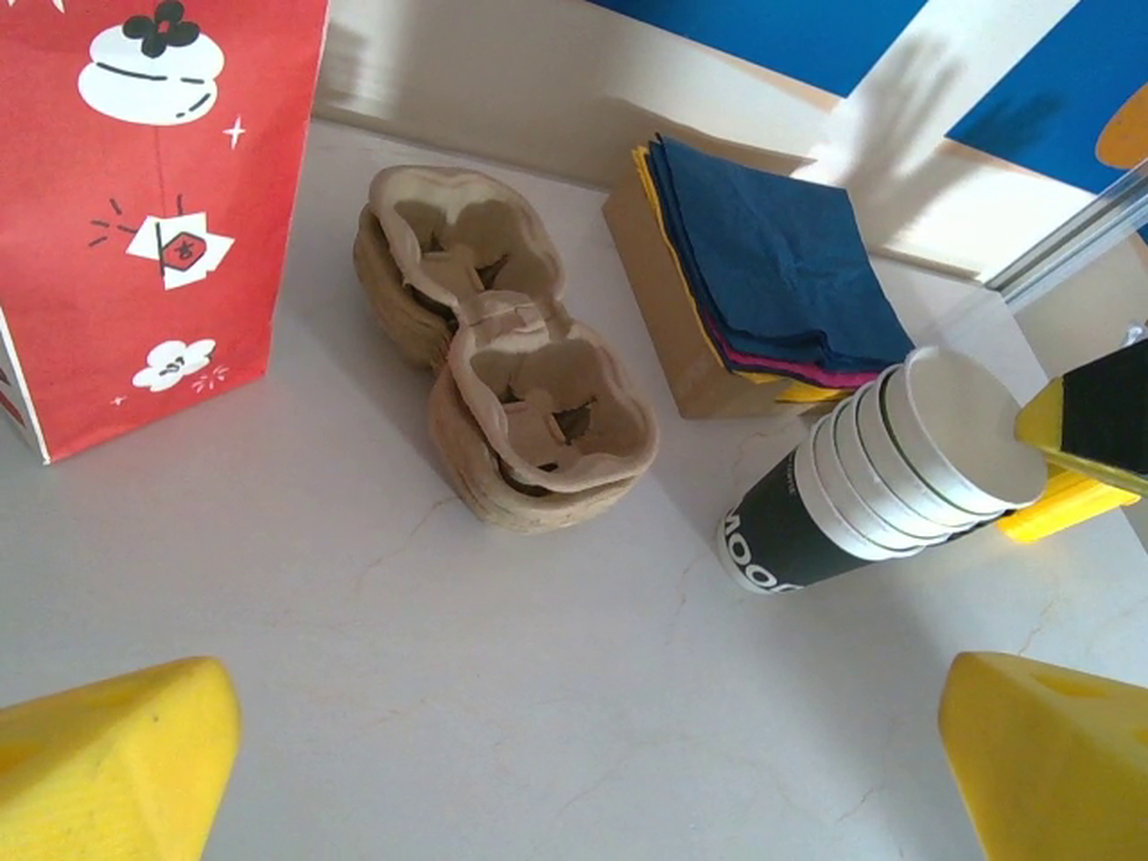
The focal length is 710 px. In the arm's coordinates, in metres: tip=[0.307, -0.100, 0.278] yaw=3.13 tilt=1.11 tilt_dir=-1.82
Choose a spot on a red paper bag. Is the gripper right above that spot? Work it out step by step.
Red paper bag: pixel (153, 117)
Where the gripper would land: (314, 846)
Offset right in the picture ≈ -0.108 m
Offset up in the picture ≈ 0.175 m
Picture right, in the arm's axes = (cos(yaw), sin(yaw)) = (cos(3.13), sin(3.13)) = (-1.000, 0.012)
Picture up, in the arm's axes = (-sin(yaw), cos(yaw)) = (-0.012, -1.000)
Move = offset right · picture right + offset up · picture up = -0.108 · (-1.000, 0.012) + 0.175 · (-0.012, -1.000) = (0.106, -0.176) m
New position = tip + move = (0.307, -0.100) + (0.106, -0.176) = (0.413, -0.276) m
Length of the move = √(0.106² + (-0.176)²) = 0.205 m
Lined up (within 0.02 m)? 0.205 ≥ 0.02, so no
